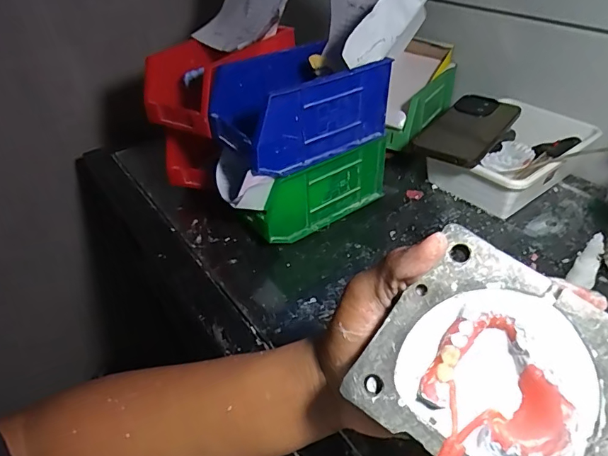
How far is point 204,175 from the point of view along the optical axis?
0.54 meters

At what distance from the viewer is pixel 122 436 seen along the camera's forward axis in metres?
0.31

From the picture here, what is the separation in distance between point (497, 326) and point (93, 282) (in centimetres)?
86.6

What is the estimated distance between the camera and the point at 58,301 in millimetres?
902

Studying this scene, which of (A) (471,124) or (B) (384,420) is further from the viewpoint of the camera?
(A) (471,124)

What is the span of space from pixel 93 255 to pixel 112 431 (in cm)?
65.1

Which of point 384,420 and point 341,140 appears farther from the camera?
point 341,140

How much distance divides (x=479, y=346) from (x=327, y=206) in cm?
28.0

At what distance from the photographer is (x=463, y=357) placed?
9.66 inches

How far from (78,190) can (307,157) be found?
519mm

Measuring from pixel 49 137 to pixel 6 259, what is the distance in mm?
238

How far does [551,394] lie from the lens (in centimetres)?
22.2

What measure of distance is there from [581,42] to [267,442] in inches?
21.33

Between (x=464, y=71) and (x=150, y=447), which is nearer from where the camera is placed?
(x=150, y=447)

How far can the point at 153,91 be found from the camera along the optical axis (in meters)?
0.49

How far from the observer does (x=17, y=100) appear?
2.395 feet

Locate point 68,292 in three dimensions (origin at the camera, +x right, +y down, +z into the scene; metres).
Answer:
(-0.474, 0.130, 0.905)

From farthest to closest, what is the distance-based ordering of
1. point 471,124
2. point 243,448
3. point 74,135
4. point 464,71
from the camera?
point 74,135 > point 464,71 > point 471,124 > point 243,448

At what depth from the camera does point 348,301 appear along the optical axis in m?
0.27

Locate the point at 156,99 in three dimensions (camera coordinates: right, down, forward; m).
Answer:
(-0.164, -0.143, 0.496)

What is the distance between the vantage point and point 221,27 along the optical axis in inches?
20.68

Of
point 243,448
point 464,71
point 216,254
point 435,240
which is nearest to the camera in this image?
point 435,240

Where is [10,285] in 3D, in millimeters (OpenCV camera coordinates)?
(-550, 107, 844)
